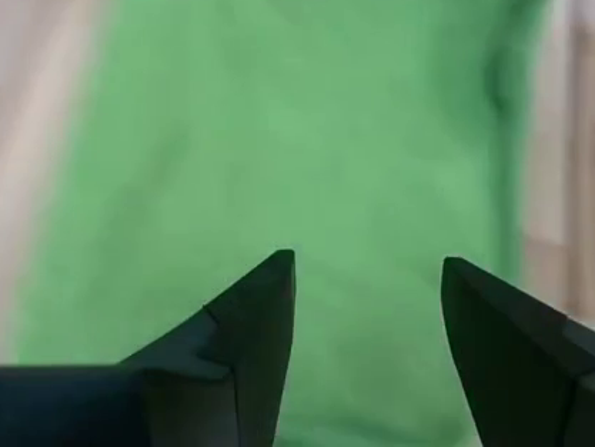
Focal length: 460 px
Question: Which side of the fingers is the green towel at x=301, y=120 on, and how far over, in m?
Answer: left 0.021

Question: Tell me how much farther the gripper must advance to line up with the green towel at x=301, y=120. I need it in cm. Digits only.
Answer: 8.6

